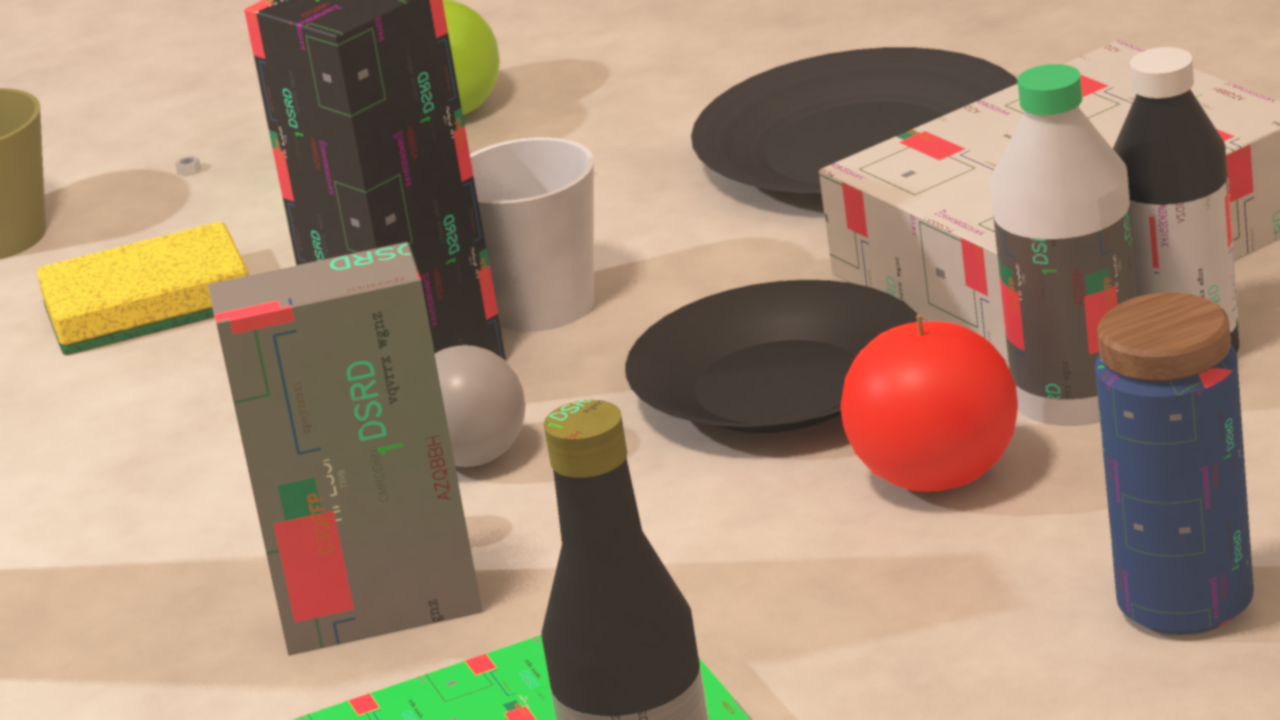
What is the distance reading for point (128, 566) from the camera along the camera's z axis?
6.004 feet

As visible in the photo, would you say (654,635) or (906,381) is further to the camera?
(906,381)

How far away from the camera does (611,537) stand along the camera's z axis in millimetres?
1424

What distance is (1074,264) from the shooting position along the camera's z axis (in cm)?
178.1

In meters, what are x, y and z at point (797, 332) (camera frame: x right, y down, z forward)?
(0.082, -0.014, 1.936)

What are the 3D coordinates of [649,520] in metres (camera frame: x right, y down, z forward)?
(0.005, 0.078, 1.800)

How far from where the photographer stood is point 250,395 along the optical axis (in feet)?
5.485

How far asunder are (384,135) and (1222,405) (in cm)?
48.2

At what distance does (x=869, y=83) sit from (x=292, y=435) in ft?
2.022

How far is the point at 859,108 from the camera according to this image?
2.175 metres

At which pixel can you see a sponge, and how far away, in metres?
(138, 287), 2.049 metres

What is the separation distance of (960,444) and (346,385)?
0.292 meters

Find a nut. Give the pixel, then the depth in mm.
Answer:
[188,166], 2230 mm

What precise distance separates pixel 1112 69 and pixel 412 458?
0.531m

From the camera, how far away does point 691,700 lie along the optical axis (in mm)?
1457

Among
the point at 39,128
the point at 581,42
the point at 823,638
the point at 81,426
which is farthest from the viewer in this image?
the point at 581,42

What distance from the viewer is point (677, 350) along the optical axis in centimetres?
192.3

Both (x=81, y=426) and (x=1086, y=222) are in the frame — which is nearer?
(x=1086, y=222)

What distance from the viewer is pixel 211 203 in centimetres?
219.3
